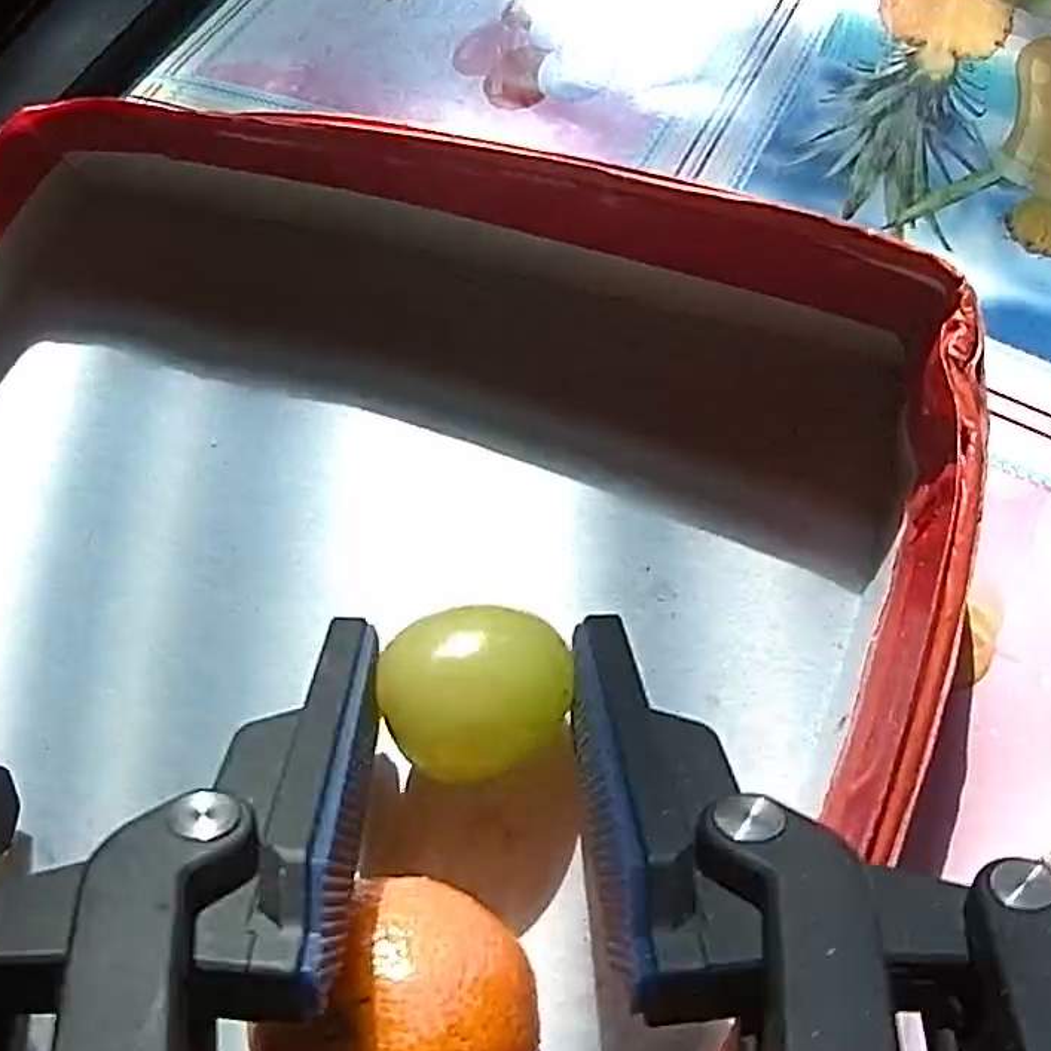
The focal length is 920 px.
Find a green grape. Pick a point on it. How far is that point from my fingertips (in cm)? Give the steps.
Where the fingertips would meet: at (475, 670), depth ~ 12.9 cm
Green grape: at (474, 683), depth ~ 11.0 cm
Forward = object depth - fingertip depth = 11.0 - 12.9 = -1.9 cm
Right of the fingertips ~ 0.0 cm
Down from the fingertips ~ -0.4 cm
Total distance = sqrt(forward**2 + right**2 + down**2) = sqrt((-1.9)**2 + 0.0**2 + (-0.4)**2) = 1.9 cm
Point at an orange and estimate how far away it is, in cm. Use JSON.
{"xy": [424, 1038], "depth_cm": 8.2}
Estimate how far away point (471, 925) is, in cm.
9.5
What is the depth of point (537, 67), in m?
0.19
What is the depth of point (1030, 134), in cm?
15.3
